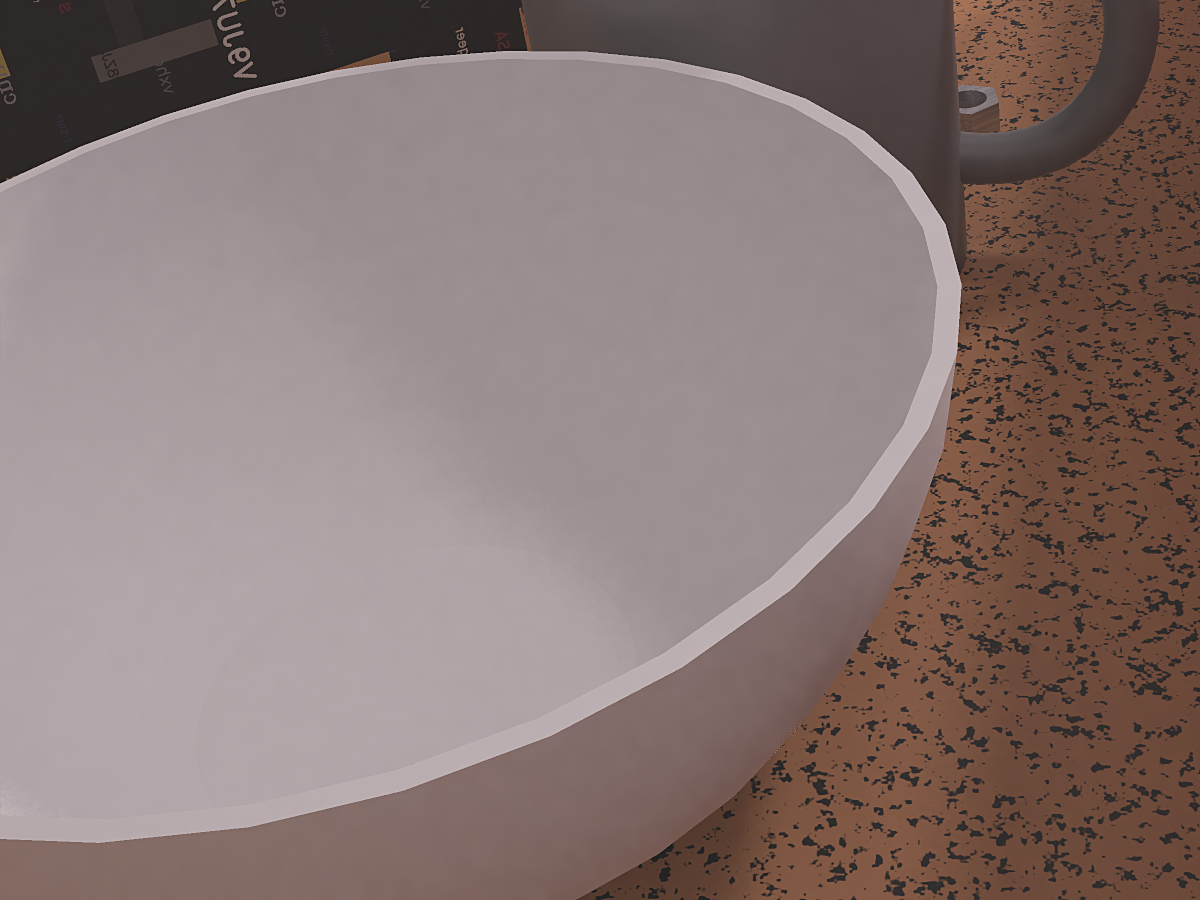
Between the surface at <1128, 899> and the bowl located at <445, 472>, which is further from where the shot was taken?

the bowl located at <445, 472>

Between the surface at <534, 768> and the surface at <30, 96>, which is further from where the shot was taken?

the surface at <30, 96>

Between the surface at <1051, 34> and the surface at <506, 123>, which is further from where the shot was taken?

the surface at <1051, 34>

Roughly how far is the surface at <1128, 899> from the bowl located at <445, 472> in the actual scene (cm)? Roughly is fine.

14 cm

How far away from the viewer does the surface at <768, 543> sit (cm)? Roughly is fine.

28 cm

